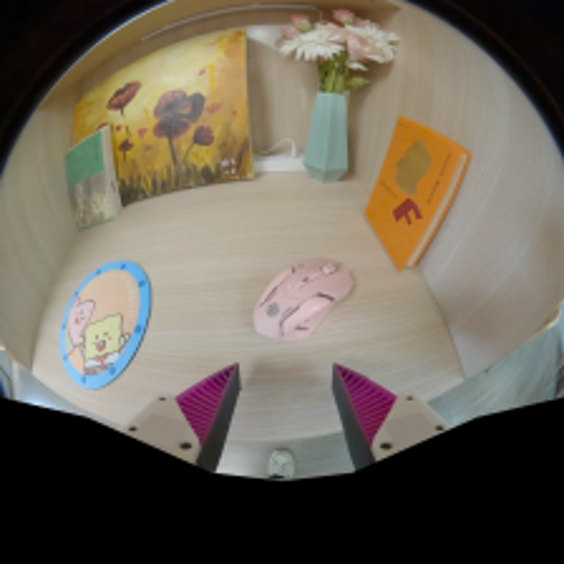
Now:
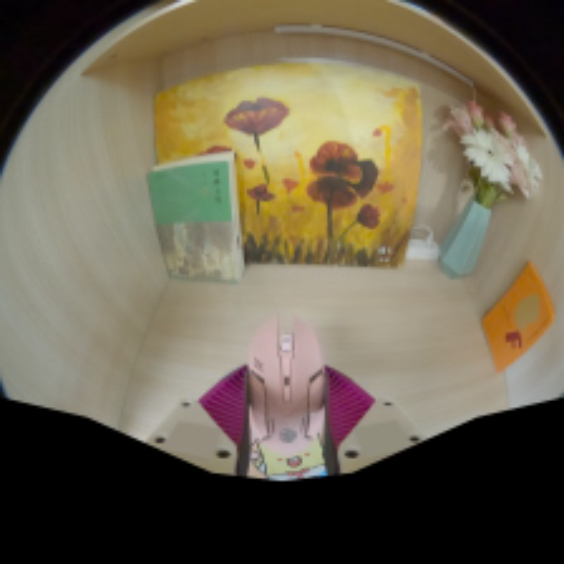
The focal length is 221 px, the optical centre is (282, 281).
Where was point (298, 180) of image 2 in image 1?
[147, 127]
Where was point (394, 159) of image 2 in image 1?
[218, 85]
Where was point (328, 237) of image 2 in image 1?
[174, 164]
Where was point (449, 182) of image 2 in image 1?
[310, 94]
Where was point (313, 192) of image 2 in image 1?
[157, 132]
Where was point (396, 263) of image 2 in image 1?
[244, 172]
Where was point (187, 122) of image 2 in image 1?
[88, 115]
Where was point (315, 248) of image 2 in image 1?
[166, 175]
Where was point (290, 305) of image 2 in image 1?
[140, 223]
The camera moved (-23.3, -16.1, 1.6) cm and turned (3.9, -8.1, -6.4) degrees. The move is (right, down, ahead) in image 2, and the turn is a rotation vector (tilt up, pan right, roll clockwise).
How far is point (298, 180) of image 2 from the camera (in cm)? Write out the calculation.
In image 1: (147, 127)
Lens distortion: too large to triangulate
Depth: about 34.9 cm
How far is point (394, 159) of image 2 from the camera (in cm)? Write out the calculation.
In image 1: (218, 85)
Lens distortion: too large to triangulate
Depth: about 30.0 cm
